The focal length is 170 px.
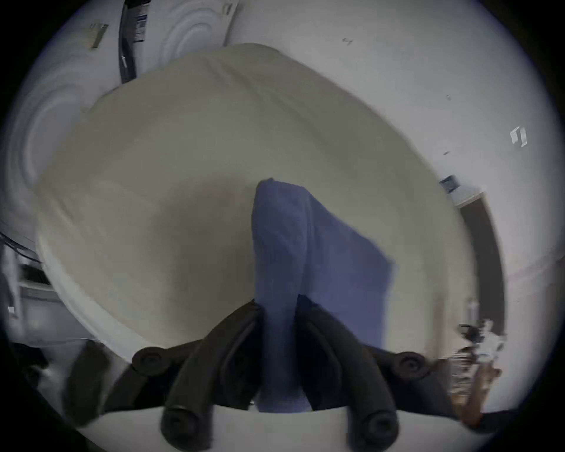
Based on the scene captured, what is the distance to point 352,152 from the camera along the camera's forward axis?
361mm

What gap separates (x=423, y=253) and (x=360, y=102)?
796mm

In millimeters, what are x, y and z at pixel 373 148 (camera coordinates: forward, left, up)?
(431, -279, 241)

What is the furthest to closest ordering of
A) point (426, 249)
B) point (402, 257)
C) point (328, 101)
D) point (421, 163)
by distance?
point (421, 163) → point (328, 101) → point (426, 249) → point (402, 257)

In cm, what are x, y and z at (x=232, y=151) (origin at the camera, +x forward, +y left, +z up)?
(24.0, 7.9, 11.9)

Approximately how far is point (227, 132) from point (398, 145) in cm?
78.0

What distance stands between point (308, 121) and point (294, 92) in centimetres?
14.5

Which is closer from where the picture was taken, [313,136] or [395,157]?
[313,136]

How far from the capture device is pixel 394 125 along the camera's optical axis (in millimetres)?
767

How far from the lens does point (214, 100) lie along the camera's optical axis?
0.841ft

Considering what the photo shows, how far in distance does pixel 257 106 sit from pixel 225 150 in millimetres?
152

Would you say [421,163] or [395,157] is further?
[421,163]

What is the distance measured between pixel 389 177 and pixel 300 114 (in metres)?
0.300

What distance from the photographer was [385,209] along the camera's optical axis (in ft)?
1.090

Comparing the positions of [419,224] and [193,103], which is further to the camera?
[419,224]

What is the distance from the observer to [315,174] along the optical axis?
279 mm

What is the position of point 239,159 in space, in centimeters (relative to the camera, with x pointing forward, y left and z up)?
(24.0, 6.6, 10.5)

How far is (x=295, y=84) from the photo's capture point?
0.410m

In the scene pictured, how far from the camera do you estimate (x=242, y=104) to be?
10.91 inches

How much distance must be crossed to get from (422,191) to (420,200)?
0.103 m

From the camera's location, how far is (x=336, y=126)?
386 millimetres

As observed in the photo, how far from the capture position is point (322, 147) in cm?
31.7

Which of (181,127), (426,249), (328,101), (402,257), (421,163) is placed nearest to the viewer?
(181,127)
